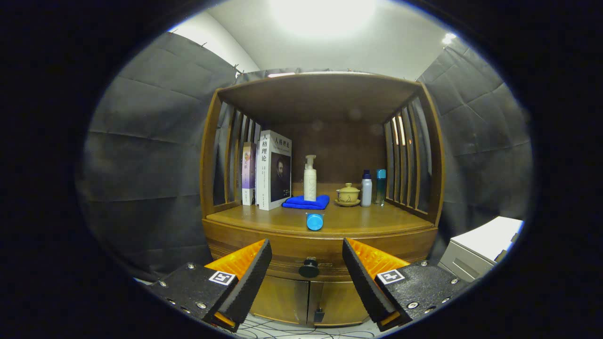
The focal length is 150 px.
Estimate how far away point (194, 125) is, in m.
0.803
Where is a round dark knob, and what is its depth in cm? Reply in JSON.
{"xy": [308, 270], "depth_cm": 22.0}
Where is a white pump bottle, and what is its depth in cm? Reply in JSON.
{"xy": [308, 172], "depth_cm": 52.4}
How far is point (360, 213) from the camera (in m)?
0.401
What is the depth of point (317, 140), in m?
0.634
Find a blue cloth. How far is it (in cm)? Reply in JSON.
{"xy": [296, 203], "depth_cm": 47.9}
